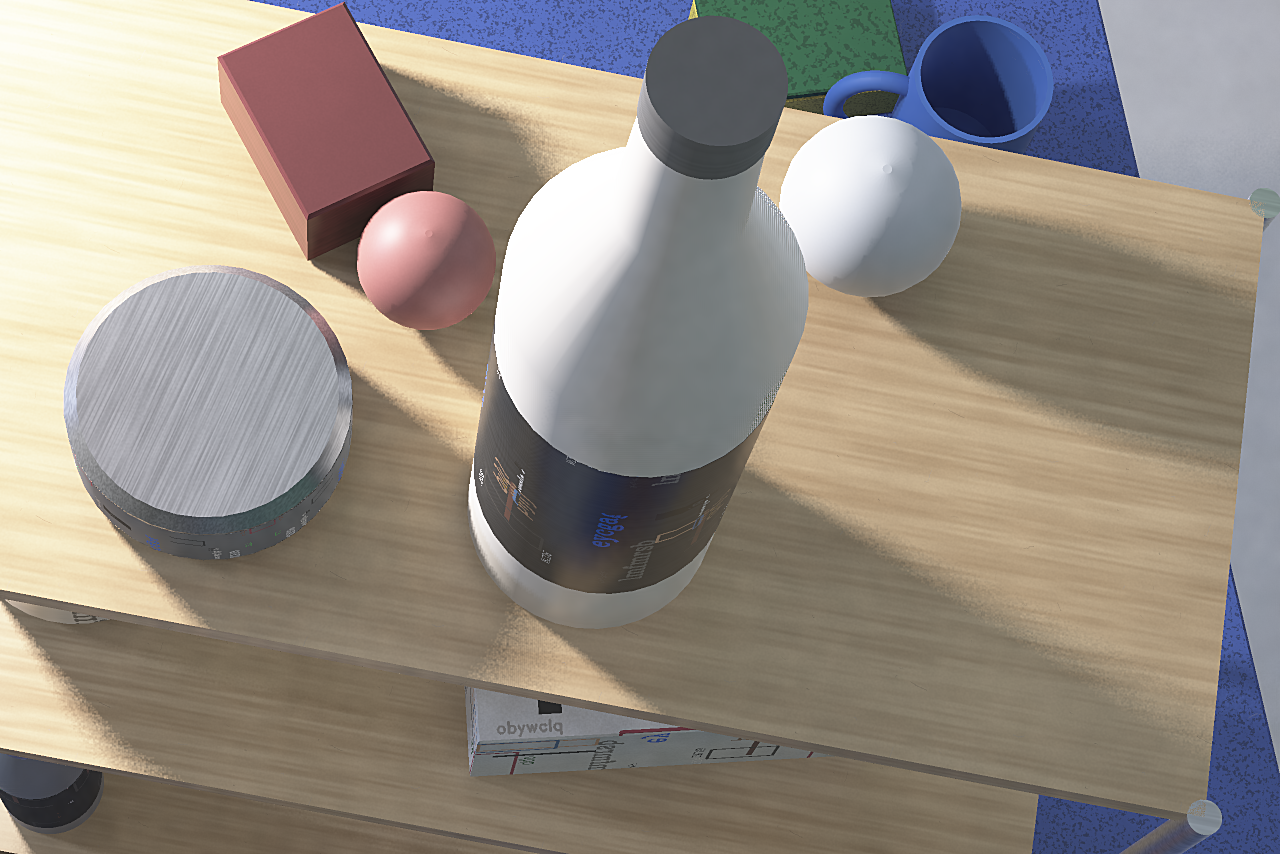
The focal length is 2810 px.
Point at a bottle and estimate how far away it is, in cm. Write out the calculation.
Location: (639, 342)
Endpoints: (505, 259), (781, 380)
Apparent size = √((781 - 505)² + (380 - 259)²) = 301 px
True size ≈ 7.4 cm
Distance from the camera = focal length · true size / apparent size = 2810 · 7.4 / 301 = 69.1 cm
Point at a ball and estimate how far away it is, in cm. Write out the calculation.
Location: (426, 260)
Endpoints: (426, 191), (426, 329)
Apparent size = 329 - 191 = 138 px
True size ≈ 4.2 cm
Distance from the camera = focal length · true size / apparent size = 2810 · 4.2 / 138 = 85.5 cm
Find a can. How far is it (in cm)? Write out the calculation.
Location: (209, 411)
Endpoints: (208, 265), (208, 559)
Apparent size = 559 - 265 = 294 px
True size ≈ 8.8 cm
Distance from the camera = focal length · true size / apparent size = 2810 · 8.8 / 294 = 84.1 cm
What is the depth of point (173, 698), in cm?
107.8
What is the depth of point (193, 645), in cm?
108.5
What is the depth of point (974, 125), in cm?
147.4
